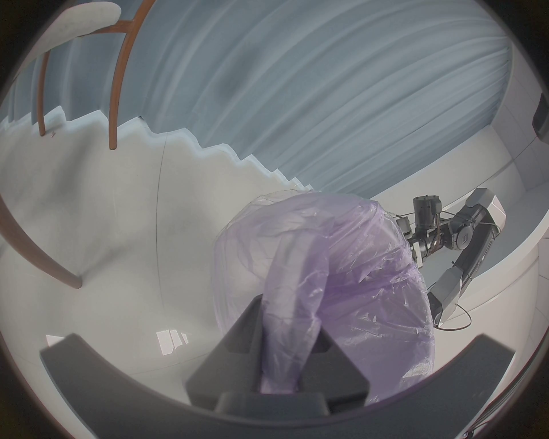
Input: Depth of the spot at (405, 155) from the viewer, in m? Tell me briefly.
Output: 1.008 metres.
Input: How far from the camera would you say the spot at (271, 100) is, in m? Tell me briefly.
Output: Its depth is about 0.514 metres.
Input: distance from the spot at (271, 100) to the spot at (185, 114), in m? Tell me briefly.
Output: About 0.351 metres apart.
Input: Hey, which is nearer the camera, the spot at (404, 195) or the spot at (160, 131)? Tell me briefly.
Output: The spot at (160, 131), it seems.
